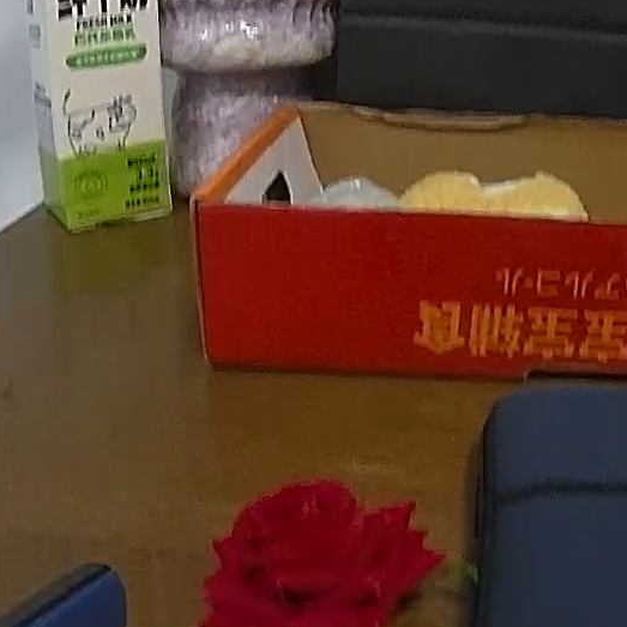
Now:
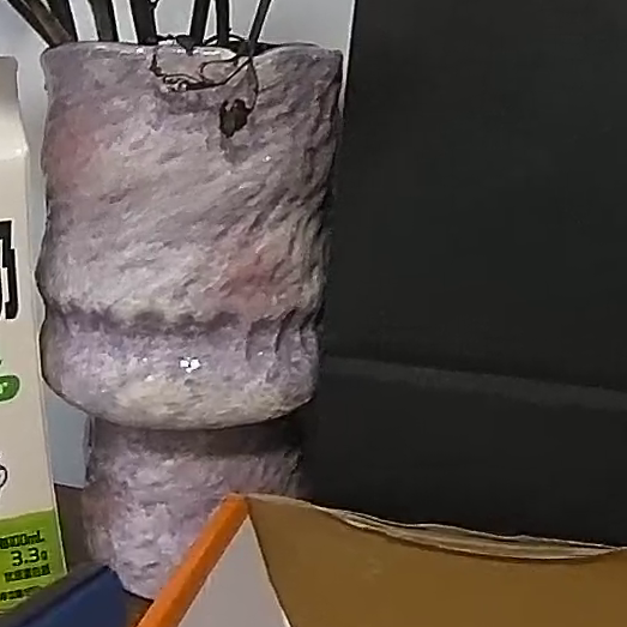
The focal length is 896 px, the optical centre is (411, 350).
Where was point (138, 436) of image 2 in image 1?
[221, 83]
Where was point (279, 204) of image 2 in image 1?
out of view
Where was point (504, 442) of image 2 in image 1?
[454, 58]
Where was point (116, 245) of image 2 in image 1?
out of view
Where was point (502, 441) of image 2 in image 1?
[453, 58]
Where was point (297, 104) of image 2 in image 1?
out of view
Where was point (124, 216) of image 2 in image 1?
out of view
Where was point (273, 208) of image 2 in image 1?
out of view
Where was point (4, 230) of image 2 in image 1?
out of view
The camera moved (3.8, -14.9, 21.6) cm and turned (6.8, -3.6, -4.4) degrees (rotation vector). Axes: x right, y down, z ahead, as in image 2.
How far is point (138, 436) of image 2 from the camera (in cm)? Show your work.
Match in image 1: (221, 83)
Lens distortion: too large to triangulate
Depth ≈ 36.6 cm
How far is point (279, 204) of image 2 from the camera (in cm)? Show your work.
Match in image 1: out of view, so can't triangulate
Depth ≈ 33.8 cm
